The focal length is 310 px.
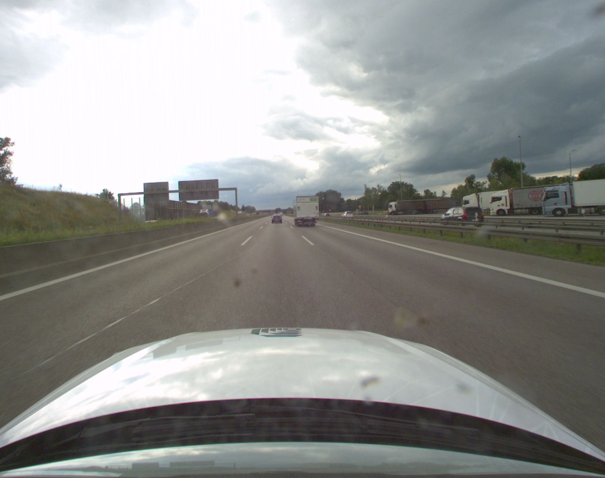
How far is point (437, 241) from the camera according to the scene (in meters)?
15.9

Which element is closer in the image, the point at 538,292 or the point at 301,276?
the point at 538,292

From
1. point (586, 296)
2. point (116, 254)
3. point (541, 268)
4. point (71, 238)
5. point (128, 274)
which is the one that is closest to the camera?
point (586, 296)

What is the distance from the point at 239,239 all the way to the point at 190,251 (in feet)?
18.3

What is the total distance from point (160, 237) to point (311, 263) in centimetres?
980

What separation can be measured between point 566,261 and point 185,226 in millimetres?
18807

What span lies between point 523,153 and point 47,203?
79642mm

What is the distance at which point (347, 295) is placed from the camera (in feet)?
19.1

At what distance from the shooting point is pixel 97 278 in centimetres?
731

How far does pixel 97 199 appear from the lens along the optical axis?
67894 millimetres

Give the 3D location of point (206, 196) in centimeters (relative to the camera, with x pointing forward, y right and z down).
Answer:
(6418, -2114, -913)

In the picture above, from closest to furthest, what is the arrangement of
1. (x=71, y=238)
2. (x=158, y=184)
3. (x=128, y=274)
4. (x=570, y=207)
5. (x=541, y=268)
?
(x=128, y=274), (x=541, y=268), (x=71, y=238), (x=570, y=207), (x=158, y=184)

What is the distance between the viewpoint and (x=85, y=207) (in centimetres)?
5886

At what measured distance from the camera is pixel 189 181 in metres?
63.6

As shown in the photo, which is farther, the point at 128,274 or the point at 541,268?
the point at 541,268

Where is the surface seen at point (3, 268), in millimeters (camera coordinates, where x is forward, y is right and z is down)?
(6303, -6710, 665)

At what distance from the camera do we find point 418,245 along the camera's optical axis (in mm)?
13992

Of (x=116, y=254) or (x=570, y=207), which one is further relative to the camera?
(x=570, y=207)

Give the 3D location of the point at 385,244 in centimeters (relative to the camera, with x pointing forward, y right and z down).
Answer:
(1480, 371, 19)

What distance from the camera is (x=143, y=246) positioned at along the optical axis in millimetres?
13324

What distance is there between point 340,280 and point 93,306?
191 inches

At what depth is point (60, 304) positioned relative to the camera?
5175 millimetres

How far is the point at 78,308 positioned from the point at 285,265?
5.12m
